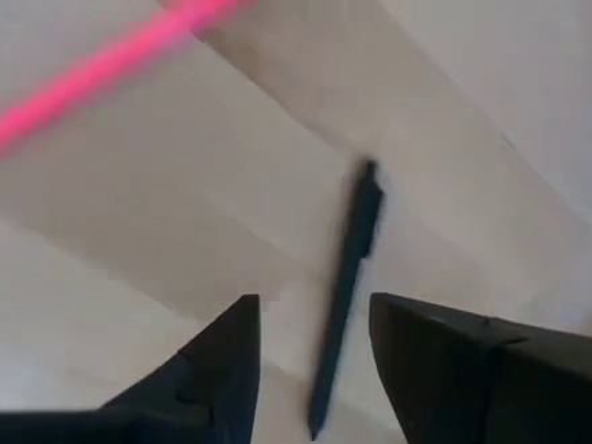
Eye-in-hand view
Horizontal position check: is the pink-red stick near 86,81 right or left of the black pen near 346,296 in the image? Left.
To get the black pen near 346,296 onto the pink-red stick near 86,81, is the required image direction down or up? Up.
